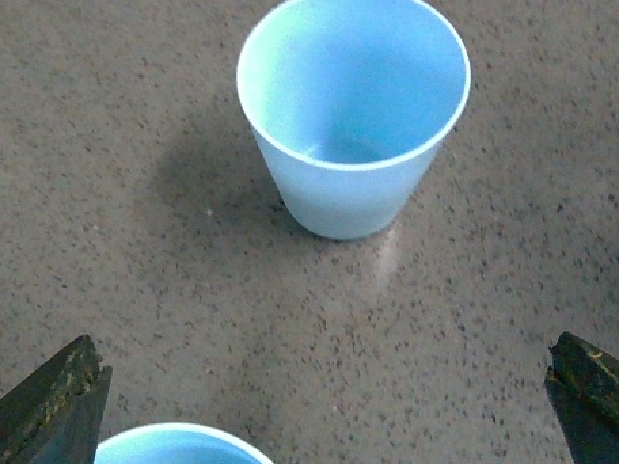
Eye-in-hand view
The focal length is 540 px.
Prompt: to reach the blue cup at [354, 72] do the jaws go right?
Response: Yes.

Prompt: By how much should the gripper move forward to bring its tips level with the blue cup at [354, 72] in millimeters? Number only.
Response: 142

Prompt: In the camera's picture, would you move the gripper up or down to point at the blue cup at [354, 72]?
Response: up

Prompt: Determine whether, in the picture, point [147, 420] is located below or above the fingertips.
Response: Below.

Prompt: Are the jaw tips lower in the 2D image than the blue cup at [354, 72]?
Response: Yes.

